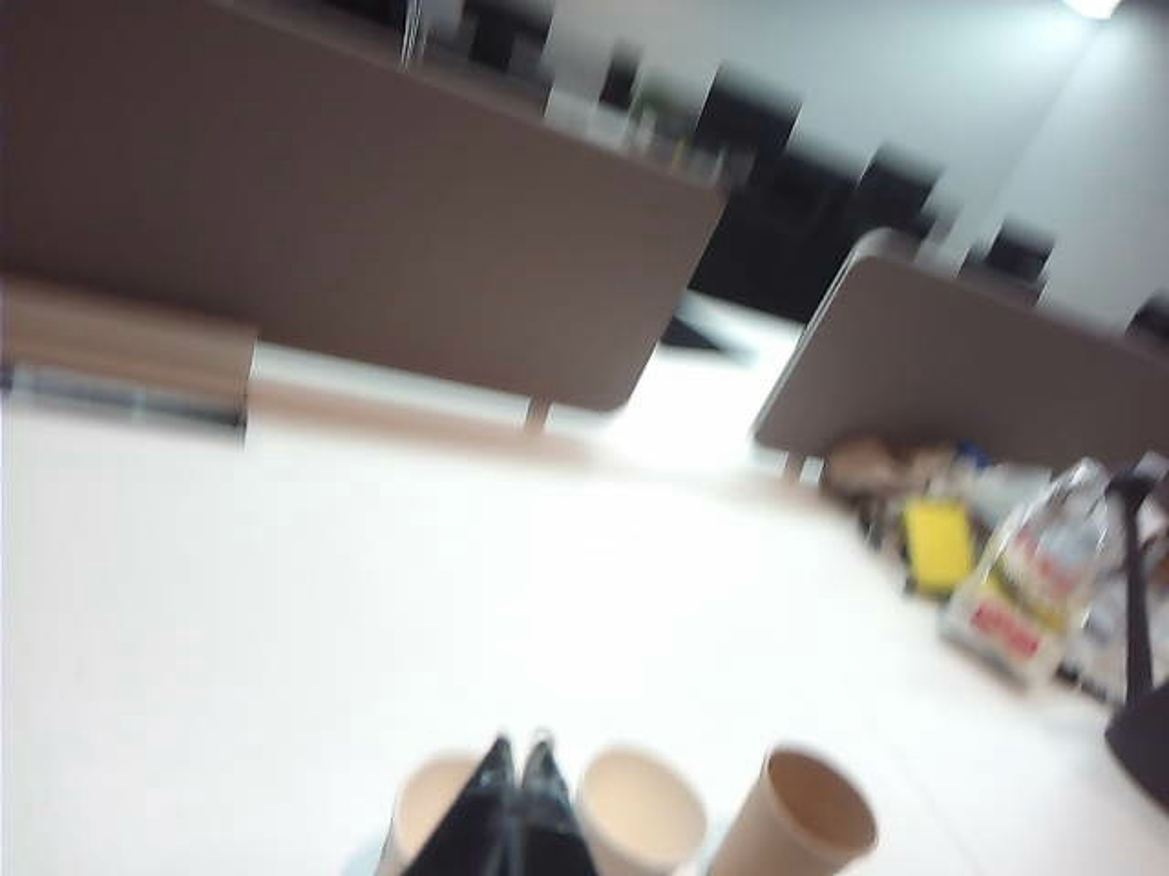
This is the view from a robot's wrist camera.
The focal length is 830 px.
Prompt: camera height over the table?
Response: 40.9 cm

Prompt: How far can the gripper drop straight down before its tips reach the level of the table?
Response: 33.5 cm

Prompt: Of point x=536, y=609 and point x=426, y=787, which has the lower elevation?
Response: point x=536, y=609

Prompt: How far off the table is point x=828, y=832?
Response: 5.8 cm

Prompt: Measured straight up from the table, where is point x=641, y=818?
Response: 5.4 cm

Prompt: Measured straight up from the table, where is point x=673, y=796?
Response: 7.0 cm

